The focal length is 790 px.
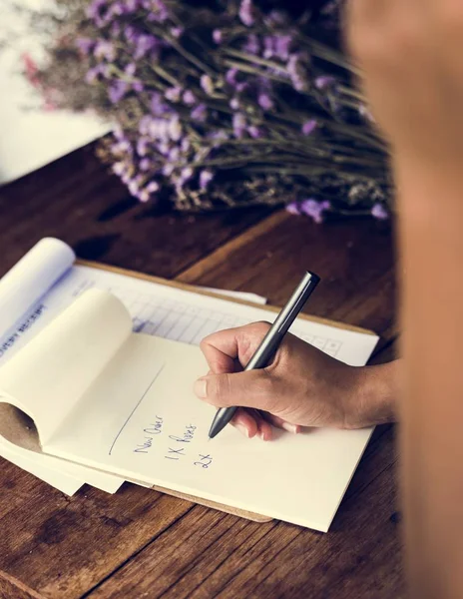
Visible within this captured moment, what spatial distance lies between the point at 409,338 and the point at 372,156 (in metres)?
0.92

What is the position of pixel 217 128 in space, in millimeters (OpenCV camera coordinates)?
(-23, -274, 1260)

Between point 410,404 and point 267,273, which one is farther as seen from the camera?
point 267,273

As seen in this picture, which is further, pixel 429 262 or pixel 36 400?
pixel 36 400

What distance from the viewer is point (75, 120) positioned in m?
2.89

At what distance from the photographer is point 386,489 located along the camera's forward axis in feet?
2.55

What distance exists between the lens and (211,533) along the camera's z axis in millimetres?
749

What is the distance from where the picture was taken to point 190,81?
1.38m

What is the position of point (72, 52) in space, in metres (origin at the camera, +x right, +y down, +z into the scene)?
(-0.35, -0.54, 1.72)

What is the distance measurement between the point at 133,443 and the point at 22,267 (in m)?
0.40

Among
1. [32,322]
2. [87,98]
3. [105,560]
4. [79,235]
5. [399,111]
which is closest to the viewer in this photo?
[399,111]

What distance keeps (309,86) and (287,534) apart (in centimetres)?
71

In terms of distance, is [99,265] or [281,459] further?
[99,265]

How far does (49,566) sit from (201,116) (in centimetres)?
75

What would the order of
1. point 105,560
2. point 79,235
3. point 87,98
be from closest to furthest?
point 105,560 → point 79,235 → point 87,98

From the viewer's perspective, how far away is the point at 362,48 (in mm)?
294

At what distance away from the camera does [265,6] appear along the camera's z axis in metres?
1.60

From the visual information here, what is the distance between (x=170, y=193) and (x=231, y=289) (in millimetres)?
334

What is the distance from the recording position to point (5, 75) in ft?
9.55

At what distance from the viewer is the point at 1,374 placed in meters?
0.83

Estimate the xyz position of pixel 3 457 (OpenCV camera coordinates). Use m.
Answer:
(-0.25, 0.18, 0.87)

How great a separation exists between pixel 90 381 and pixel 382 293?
429 mm

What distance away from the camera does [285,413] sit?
2.61 ft
